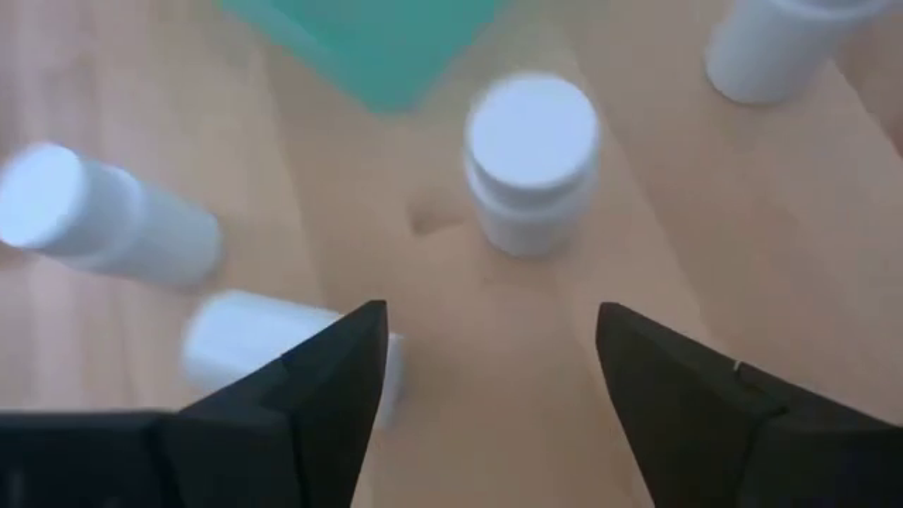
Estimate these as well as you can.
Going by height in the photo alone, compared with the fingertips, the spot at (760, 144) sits higher.
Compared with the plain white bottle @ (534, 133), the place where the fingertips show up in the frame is lower.
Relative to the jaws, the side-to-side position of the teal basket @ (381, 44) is 1.8 in to the left.
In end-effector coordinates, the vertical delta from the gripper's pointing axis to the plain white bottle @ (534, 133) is 1.7 in up.
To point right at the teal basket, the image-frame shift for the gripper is up.
